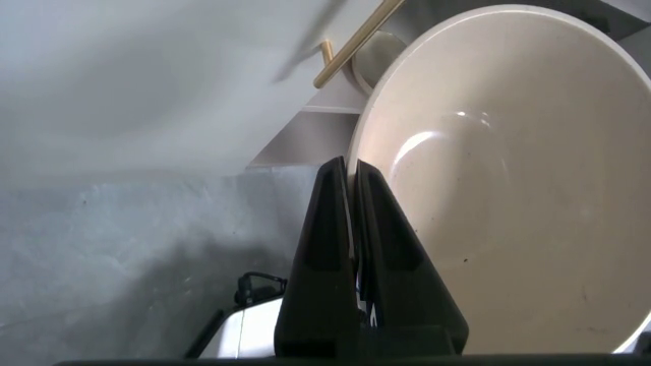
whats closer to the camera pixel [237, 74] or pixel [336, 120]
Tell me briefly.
pixel [237, 74]
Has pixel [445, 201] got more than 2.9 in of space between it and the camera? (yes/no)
yes
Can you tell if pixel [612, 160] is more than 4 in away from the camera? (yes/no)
yes
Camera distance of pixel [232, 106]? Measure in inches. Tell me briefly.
Roughly 15.0 in.
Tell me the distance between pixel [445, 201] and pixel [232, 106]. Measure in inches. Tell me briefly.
Around 11.2 in, point to point.
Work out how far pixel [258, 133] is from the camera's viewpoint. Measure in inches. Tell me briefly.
Maybe 19.5 in.
